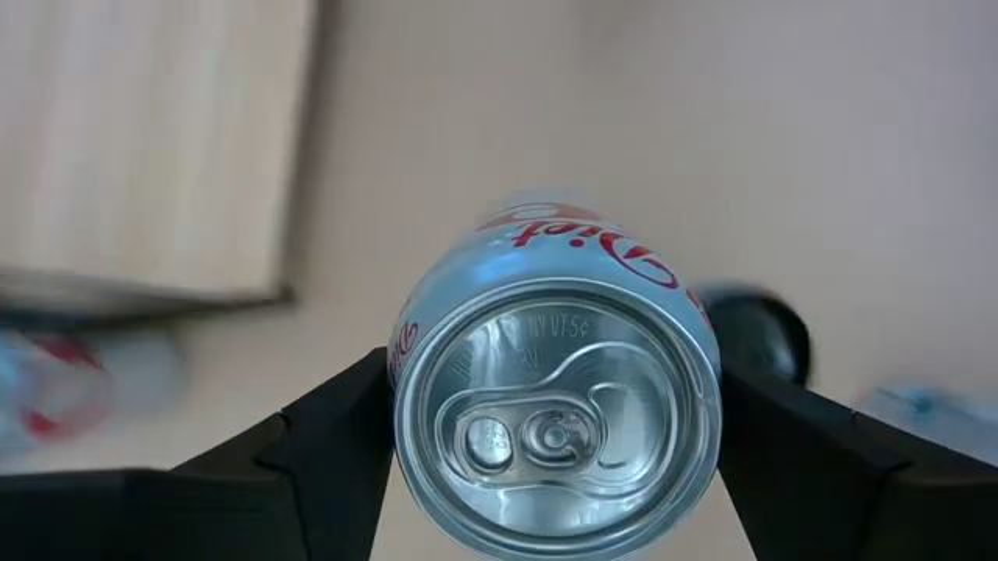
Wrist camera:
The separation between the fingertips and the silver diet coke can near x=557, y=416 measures 33 millimeters.
